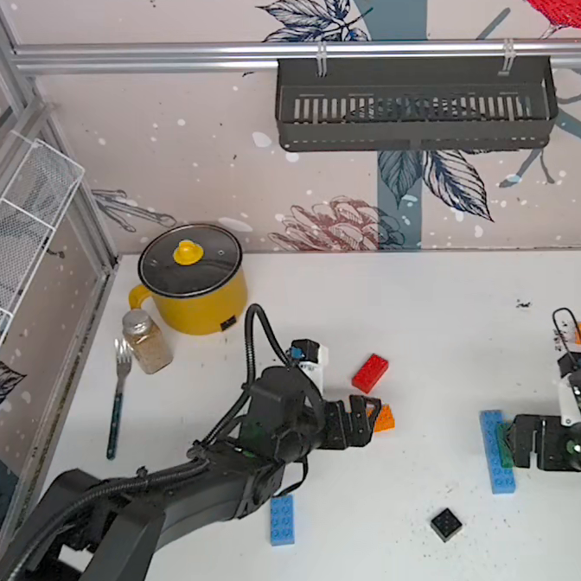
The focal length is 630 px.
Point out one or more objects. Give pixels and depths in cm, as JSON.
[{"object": "black small lego brick", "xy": [444, 524], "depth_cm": 87.0}, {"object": "blue lego brick", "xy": [488, 419], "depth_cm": 97.7}, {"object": "small glass jar", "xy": [150, 351], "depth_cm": 102.0}, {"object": "yellow pot with lid", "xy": [190, 277], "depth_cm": 111.1}, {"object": "teal handled spoon", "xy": [123, 354], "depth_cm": 107.4}]
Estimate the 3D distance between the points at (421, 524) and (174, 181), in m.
0.735
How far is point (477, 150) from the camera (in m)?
1.117
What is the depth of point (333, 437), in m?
0.820
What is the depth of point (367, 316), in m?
1.136
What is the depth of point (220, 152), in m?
1.099
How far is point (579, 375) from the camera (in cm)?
71.3
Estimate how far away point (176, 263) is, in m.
1.048
